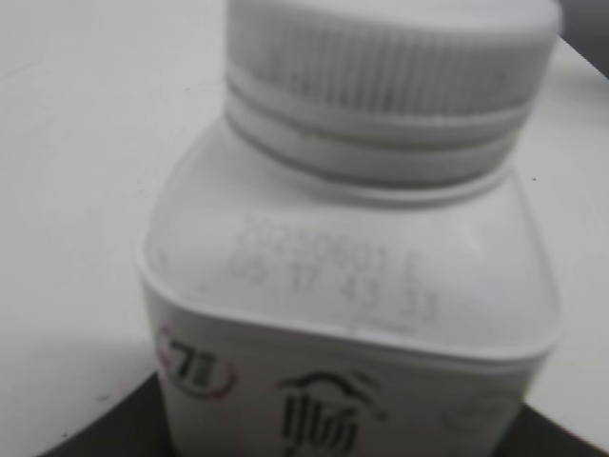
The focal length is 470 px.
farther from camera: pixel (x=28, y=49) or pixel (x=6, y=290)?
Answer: pixel (x=28, y=49)
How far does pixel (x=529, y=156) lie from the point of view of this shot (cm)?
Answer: 26.6
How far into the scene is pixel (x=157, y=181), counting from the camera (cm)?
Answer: 21.8
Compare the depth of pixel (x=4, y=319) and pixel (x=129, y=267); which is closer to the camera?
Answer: pixel (x=4, y=319)
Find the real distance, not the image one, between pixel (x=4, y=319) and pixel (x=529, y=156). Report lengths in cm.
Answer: 25.9
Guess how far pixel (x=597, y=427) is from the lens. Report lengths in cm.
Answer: 13.9
